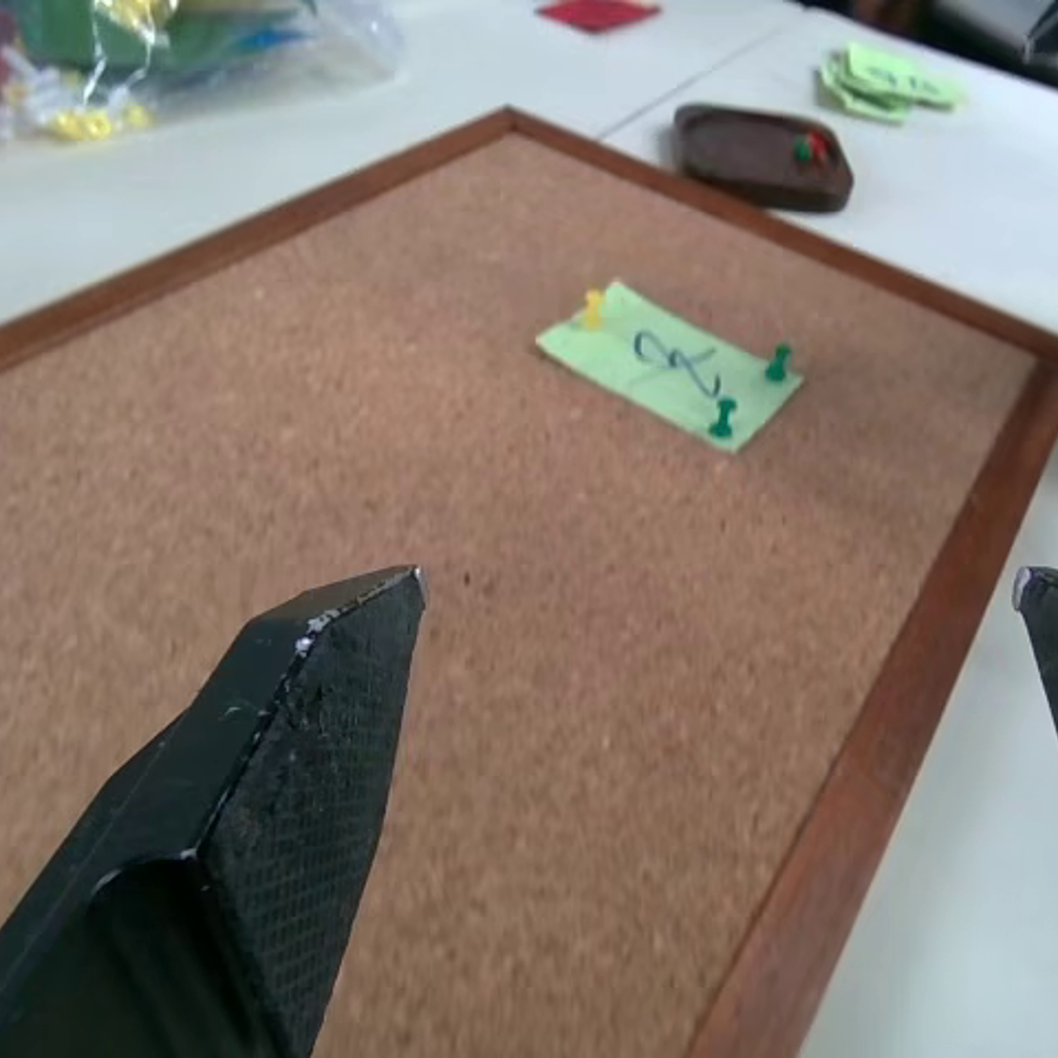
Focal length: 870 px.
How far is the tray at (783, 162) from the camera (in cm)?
43.7
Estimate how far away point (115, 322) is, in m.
0.275
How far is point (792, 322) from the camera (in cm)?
33.3
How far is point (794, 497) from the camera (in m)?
0.265
